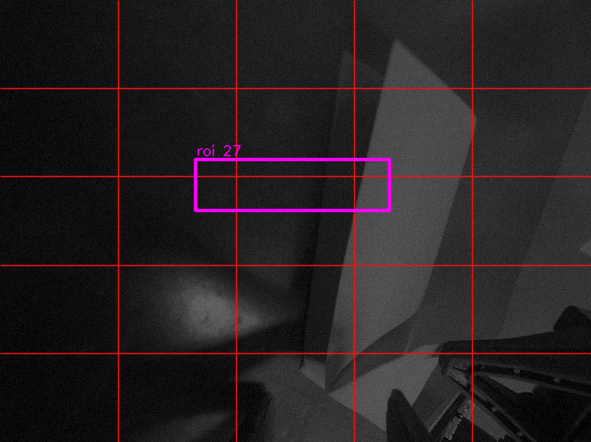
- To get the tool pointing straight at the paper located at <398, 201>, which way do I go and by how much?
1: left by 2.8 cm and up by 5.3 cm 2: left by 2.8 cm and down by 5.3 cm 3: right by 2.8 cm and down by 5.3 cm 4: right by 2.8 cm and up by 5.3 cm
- 4: right by 2.8 cm and up by 5.3 cm
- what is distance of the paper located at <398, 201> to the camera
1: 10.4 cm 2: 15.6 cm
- 1: 10.4 cm
